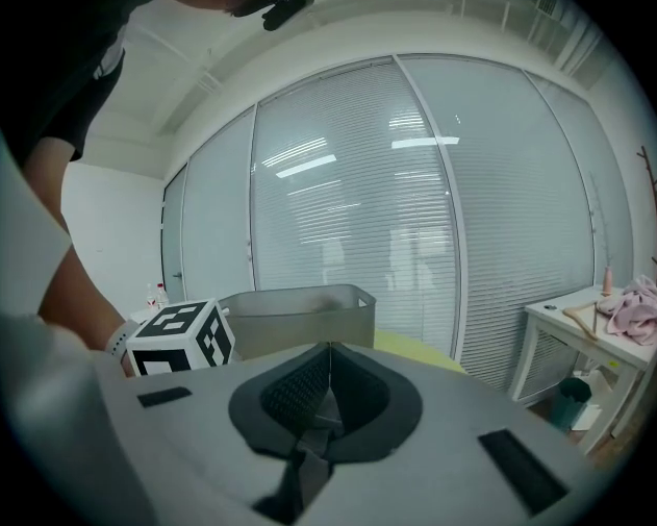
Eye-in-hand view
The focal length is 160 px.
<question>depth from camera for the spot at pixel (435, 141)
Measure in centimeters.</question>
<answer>54.1 centimeters</answer>
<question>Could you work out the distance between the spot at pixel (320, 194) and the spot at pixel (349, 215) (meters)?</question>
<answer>0.191 meters</answer>
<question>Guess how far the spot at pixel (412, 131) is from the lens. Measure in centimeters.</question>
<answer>57.7 centimeters</answer>
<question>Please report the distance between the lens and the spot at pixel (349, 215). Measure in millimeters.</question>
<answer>715 millimeters</answer>
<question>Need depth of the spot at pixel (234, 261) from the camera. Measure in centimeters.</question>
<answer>95.9 centimeters</answer>
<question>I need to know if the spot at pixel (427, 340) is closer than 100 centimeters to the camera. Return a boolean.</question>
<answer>true</answer>
